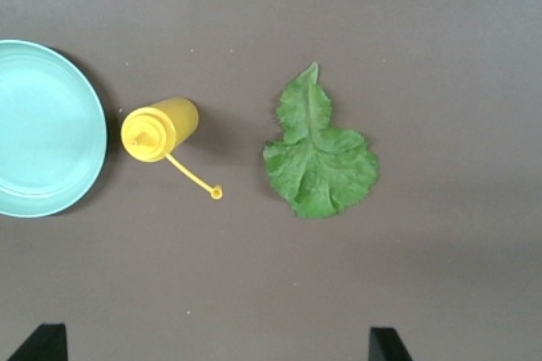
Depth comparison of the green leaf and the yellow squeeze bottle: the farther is the green leaf.
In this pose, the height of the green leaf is 0.017m.
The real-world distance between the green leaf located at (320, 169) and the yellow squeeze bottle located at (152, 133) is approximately 0.216m.
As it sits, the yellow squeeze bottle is 0.156m tall.
